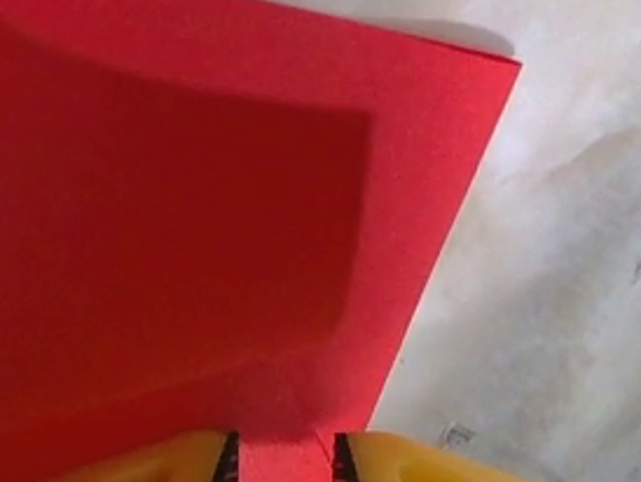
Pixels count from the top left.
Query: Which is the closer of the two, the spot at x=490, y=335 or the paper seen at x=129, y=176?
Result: the paper seen at x=129, y=176
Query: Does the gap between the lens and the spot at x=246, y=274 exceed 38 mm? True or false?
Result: true
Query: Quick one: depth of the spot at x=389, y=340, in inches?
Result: 4.2 in
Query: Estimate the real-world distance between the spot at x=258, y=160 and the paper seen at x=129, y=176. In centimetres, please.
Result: 1.3 cm
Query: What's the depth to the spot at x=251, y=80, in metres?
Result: 0.070 m
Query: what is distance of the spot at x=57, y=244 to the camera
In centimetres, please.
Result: 6.5 cm
